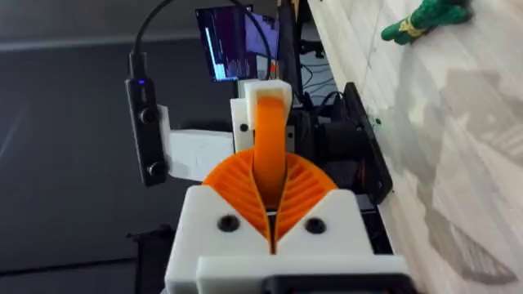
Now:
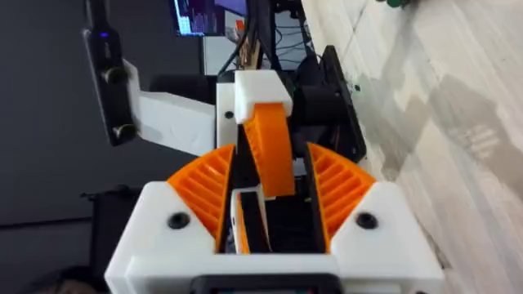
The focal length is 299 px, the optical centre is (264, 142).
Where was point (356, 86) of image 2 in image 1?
[377, 119]
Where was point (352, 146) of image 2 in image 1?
[378, 180]
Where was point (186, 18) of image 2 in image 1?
[221, 65]
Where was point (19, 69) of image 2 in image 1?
[78, 121]
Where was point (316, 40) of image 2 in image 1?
[337, 77]
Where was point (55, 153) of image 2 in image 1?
[105, 196]
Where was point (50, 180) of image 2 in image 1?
[100, 221]
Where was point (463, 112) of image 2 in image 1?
[478, 141]
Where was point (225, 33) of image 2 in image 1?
[257, 76]
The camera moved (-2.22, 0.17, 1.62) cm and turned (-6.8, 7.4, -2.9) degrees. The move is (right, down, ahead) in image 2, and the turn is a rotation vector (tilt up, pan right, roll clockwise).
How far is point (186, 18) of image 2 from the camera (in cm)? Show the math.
Match in image 1: (221, 65)
Lens distortion: small
Corrected for the turn = (221, 65) rotated by (6.8, -7.4, 2.9) degrees = (183, 20)
Disparity in x = 183 - 186 = -3 px, too small to triangulate
Estimated depth: about 152.3 cm
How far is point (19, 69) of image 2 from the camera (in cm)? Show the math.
Match in image 1: (78, 121)
Lens distortion: small
Corrected for the turn = (78, 121) rotated by (6.8, -7.4, 2.9) degrees = (18, 69)
Disparity in x = 18 - 19 = -1 px, too small to triangulate
Estimated depth: about 157.9 cm
